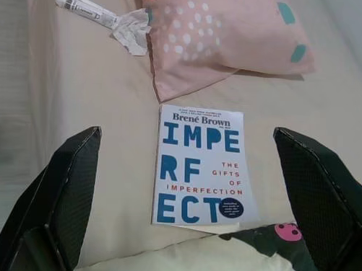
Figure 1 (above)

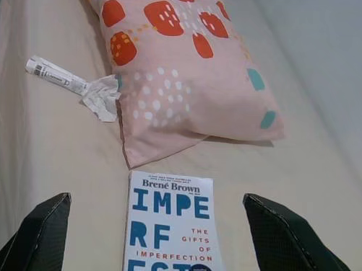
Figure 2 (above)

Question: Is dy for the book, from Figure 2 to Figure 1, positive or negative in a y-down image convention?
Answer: negative

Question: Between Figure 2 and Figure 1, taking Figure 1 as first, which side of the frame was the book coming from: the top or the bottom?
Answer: the top

